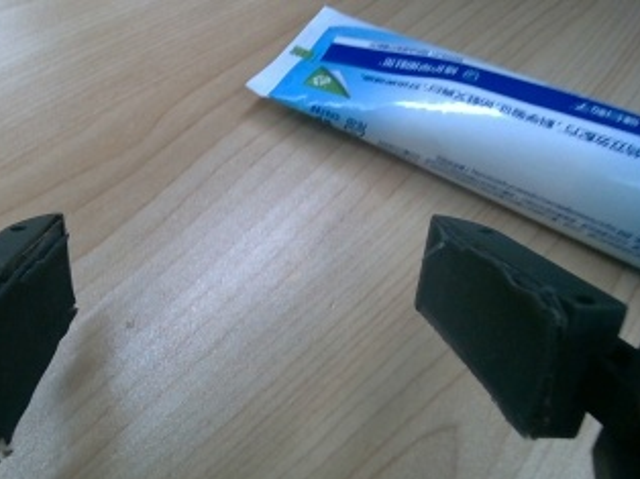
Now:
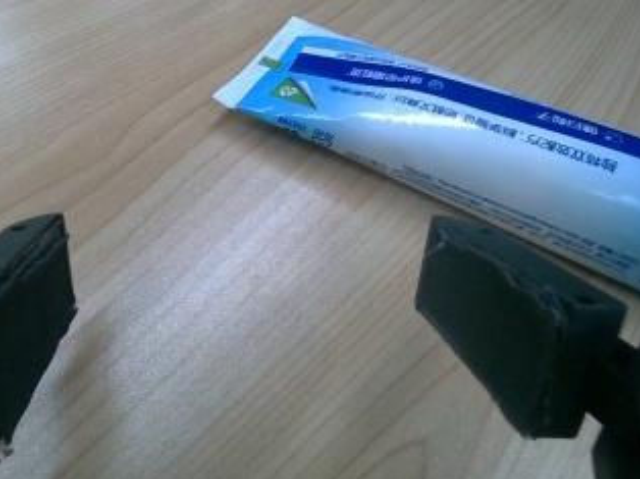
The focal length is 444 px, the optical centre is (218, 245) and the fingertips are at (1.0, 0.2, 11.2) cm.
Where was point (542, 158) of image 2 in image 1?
[580, 149]
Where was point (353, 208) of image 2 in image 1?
[385, 198]
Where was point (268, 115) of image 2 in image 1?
[300, 103]
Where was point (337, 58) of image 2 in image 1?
[369, 48]
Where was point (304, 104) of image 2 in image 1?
[337, 94]
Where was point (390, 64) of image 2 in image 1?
[424, 54]
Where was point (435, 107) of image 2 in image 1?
[470, 97]
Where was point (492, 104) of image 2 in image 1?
[529, 95]
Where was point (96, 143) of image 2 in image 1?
[130, 129]
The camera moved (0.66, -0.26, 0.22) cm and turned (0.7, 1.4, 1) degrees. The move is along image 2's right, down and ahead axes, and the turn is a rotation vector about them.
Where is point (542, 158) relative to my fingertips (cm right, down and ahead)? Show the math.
Same point in image 1: (580, 149)
Lens distortion: small
With the camera's turn undone = (580, 149) rotated by (-0.7, -1.4, -1) degrees = (560, 150)
Shift in x = 560 − 542 = 18 px
Pixels from centre = 560 − 218 = 342 px
Depth = (focal length × move right − pixels from centre × move ahead) / shift = (444 × 0.66 − 342 × 0.22) / 18 = (293.04 − 75.24) / 18 = 217.8 / 18 = 12.1 cm
Right of the camera = (x − centre x) × depth / focal length = (542 − 218) × 12.1 / 444 = 8.8 cm
Down from the camera = (y − centre y) × depth / focal length = (158 − 245) × 12.1 / 444 = -2.4 cm
From the fingertips = (right, down, depth) − fingertips = (8.8, -2.4, 12.1) − (1.0, 0.2, 11.2) = (7.8, -2.6, 0.9) cm
Would closing now pinch that exact spot? no
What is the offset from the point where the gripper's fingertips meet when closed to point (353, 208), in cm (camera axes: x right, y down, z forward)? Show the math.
Same point in image 1: (385, 198)
Lens distortion: small
With the camera's turn undone = (385, 198) rotated by (-0.7, -1.4, -1) degrees = (372, 201)
Shift in x = 372 − 353 = 19 px
Pixels from centre = 372 − 218 = 154 px
Depth = (focal length × move right − pixels from centre × move ahead) / shift = (444 × 0.66 − 154 × 0.22) / 19 = (293.04 − 33.88) / 19 = 259.16 / 19 = 13.6 cm
Right of the camera = (x − centre x) × depth / focal length = (353 − 218) × 13.6 / 444 = 4.1 cm
Down from the camera = (y − centre y) × depth / focal length = (208 − 245) × 13.6 / 444 = -1.1 cm
From the fingertips = (right, down, depth) − fingertips = (4.1, -1.1, 13.6) − (1.0, 0.2, 11.2) = (3.1, -1.3, 2.4) cm
Would closing now pinch that exact spot? no
